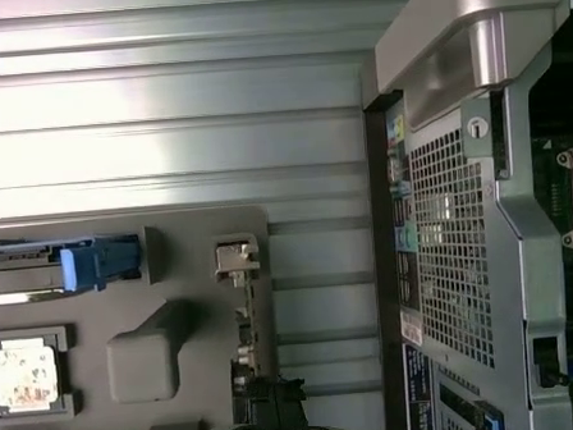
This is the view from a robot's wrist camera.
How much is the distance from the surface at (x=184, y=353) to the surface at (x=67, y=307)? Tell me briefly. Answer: Somewhere around 89 millimeters.
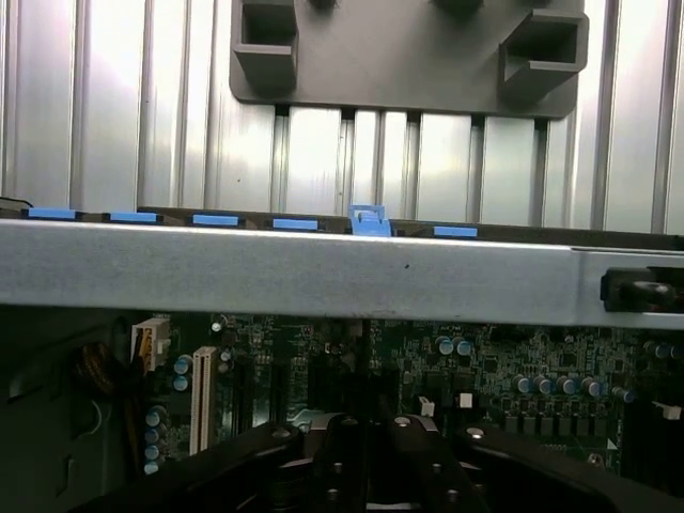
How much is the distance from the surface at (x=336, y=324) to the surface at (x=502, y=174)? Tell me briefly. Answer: Somewhere around 137 millimeters.
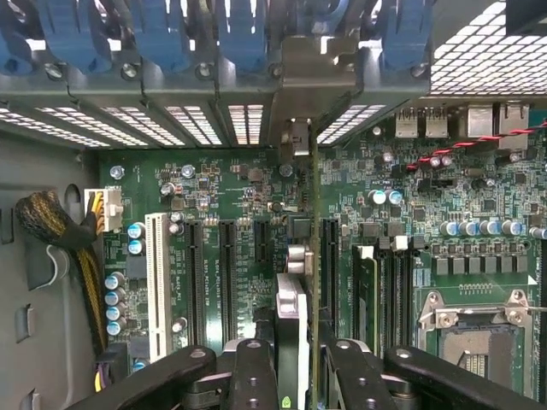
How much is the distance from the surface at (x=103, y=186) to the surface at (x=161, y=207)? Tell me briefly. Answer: Somewhere around 36 millimeters.
